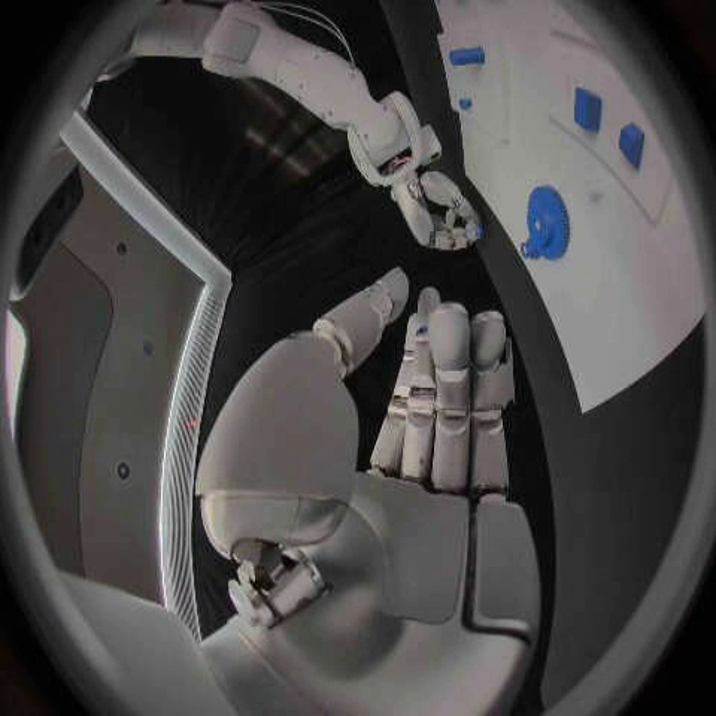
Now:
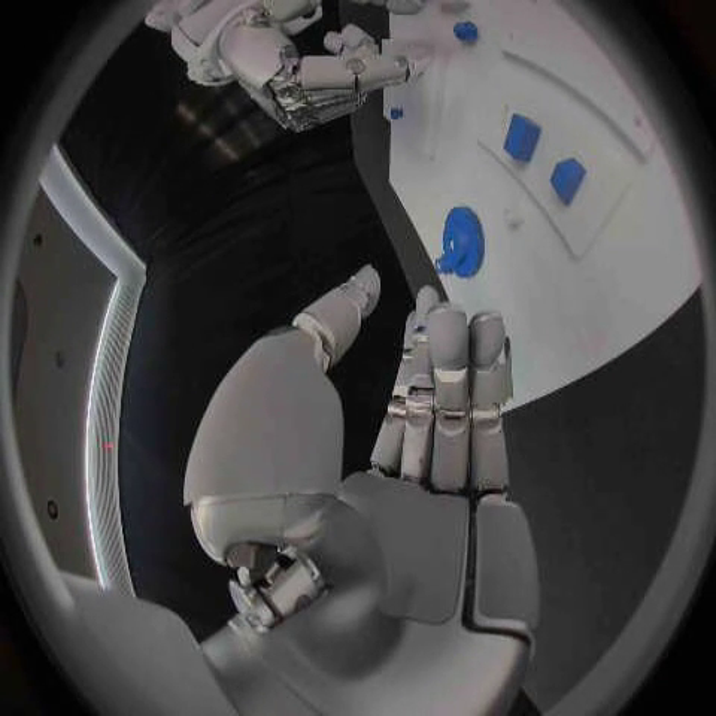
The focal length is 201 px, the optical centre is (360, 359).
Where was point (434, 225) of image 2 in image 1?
[517, 209]
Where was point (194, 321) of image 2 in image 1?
[278, 322]
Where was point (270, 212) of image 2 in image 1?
[346, 218]
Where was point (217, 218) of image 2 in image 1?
[294, 229]
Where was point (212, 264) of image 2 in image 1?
[293, 270]
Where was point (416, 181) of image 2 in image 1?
[493, 167]
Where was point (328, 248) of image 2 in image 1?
[406, 248]
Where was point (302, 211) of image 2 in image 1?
[376, 214]
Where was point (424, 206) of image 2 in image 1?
[503, 192]
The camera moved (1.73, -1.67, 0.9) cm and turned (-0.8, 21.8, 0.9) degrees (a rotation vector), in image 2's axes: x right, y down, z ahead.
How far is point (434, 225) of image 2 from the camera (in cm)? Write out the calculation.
In image 1: (517, 209)
Lens distortion: too large to triangulate
Depth: about 24.0 cm
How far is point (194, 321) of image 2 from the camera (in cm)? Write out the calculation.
In image 1: (278, 322)
Lens distortion: too large to triangulate
Depth: about 85.6 cm
